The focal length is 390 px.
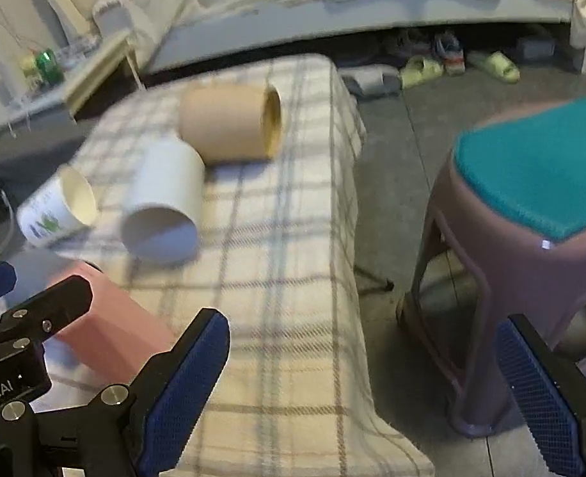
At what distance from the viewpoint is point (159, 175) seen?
1.049ft

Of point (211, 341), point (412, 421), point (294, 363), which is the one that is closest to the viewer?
point (211, 341)

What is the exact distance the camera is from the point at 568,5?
3.250 ft

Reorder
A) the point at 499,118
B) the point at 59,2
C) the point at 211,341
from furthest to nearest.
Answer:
the point at 59,2, the point at 499,118, the point at 211,341

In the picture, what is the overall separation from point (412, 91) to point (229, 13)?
2.384 feet

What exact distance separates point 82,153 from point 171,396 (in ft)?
1.839

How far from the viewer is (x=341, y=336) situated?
0.262 meters

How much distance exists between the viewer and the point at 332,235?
0.320 m

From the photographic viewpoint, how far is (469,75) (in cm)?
133.7

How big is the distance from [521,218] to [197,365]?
0.345 m

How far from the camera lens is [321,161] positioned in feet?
1.256

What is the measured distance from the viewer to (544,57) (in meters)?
1.338

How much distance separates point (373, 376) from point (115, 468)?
747 mm

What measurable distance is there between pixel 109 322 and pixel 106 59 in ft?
3.865

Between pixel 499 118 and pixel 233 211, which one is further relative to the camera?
pixel 499 118

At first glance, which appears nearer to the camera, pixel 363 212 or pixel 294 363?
pixel 294 363

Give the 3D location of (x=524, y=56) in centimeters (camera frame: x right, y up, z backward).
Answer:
(95.8, 77.1, -133.1)

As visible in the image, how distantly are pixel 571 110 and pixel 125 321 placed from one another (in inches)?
21.98

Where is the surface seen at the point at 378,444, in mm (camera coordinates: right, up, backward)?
(56, -152, -256)

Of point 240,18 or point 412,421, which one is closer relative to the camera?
point 412,421

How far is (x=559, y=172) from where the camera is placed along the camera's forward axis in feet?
1.165

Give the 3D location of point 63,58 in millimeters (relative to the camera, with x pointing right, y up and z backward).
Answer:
(-807, 571, -1072)

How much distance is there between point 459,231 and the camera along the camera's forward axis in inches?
16.23
